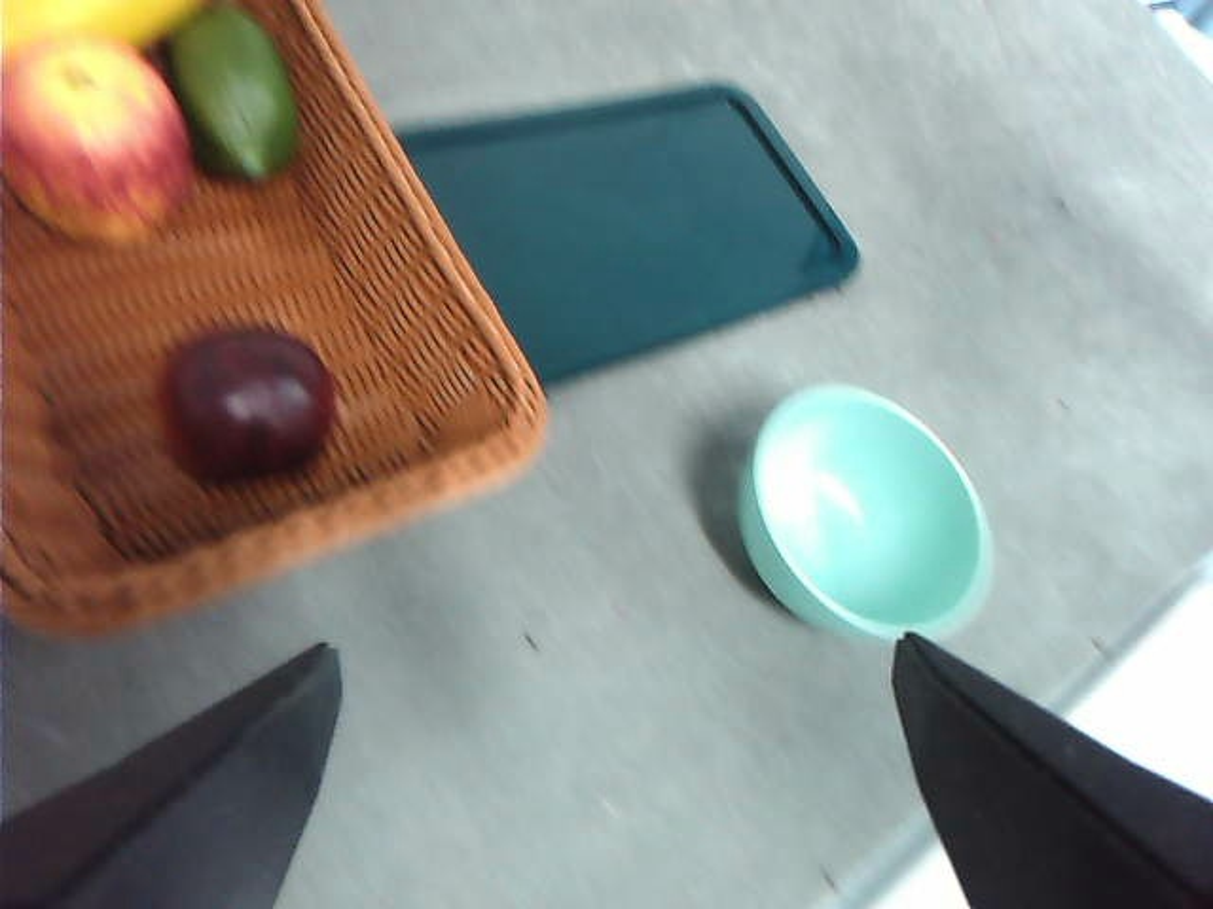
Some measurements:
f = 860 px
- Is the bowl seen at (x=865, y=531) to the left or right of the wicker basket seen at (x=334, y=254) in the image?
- Right.
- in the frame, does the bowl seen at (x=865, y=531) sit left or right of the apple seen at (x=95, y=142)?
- Right.
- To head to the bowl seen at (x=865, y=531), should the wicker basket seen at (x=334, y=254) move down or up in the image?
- Down.
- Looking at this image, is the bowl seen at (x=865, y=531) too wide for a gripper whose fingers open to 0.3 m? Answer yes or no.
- No.
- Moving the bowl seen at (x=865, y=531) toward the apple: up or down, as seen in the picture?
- Up.
